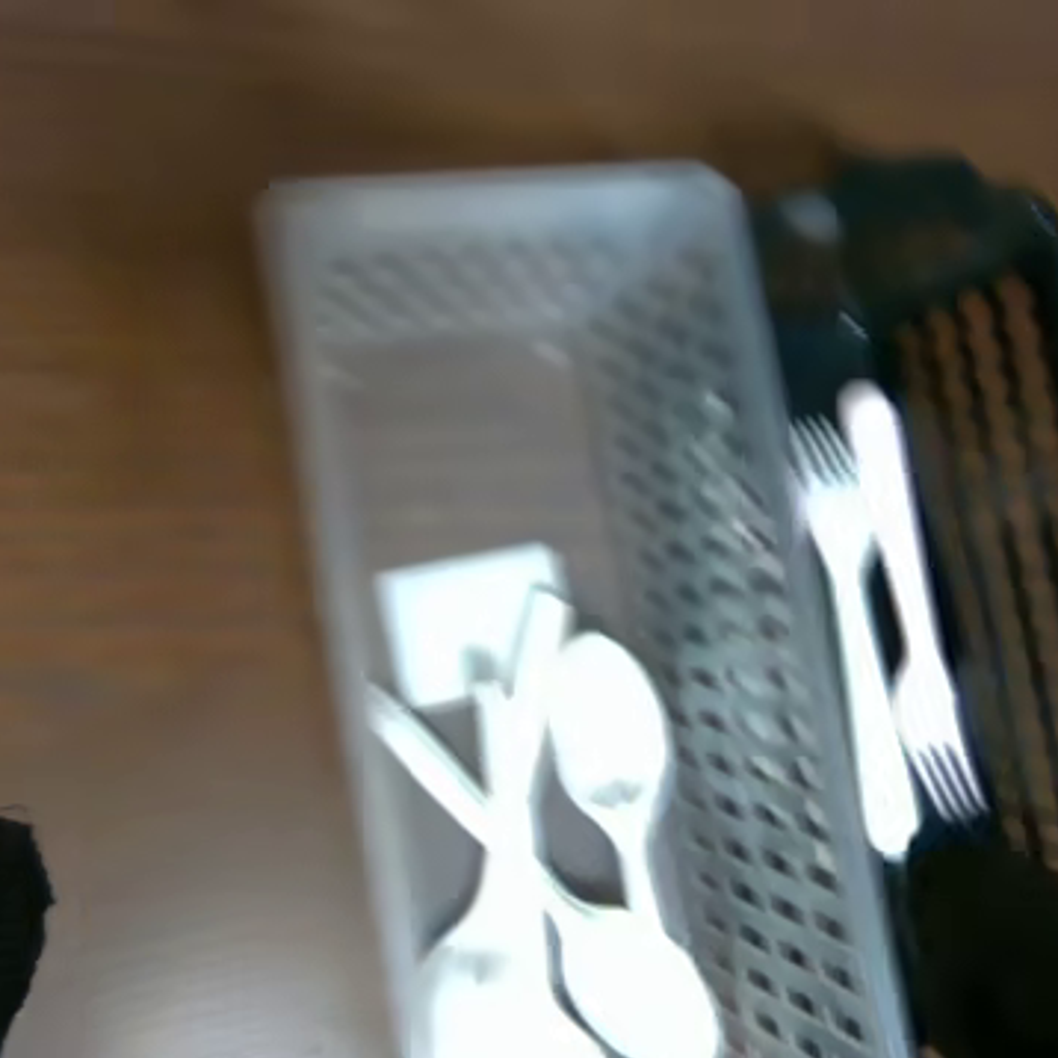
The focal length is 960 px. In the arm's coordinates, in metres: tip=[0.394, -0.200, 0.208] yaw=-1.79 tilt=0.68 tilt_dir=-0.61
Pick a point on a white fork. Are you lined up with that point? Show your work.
White fork: pixel (823, 459)
Spot straight below the gripper: (253, 746)
Gap right in the picture: about 0.201 m
Gap up in the picture: about 0.105 m
Picture right, in the arm's axes = (cos(yaw), sin(yaw)) = (cos(-1.79), sin(-1.79)) = (-0.217, -0.976)
Picture up, in the arm's axes = (-sin(yaw), cos(yaw)) = (0.976, -0.217)
Move = gap right * picture right + gap up * picture up = 0.201 * (-0.217, -0.976) + 0.105 * (0.976, -0.217) = (0.059, -0.219) m
Goal = tip + move = (0.394, -0.200) + (0.059, -0.219) = (0.453, -0.419) m
Distance to move = sqrt(0.059^2 + (-0.219)^2) = 0.227 m
Lined up (within 0.02 m)? 0.227 >= 0.02, so no
